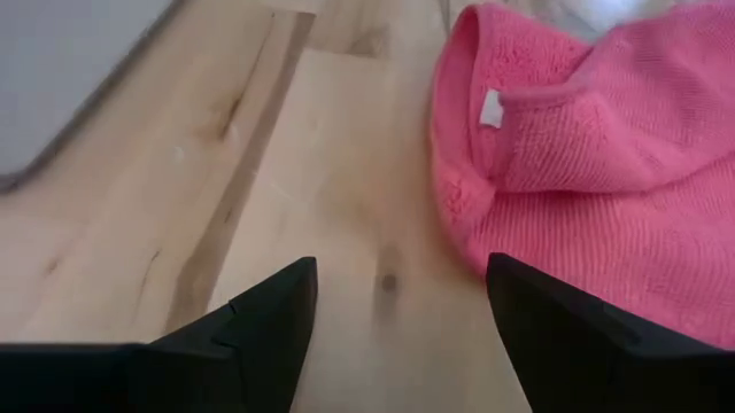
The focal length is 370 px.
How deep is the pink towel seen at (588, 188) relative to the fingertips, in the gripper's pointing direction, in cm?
approx. 1.5 centimeters
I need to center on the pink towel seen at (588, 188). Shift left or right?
right
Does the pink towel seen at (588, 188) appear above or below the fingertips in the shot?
above
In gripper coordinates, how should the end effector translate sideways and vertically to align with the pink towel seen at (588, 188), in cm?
right 5.8 centimeters / up 2.3 centimeters
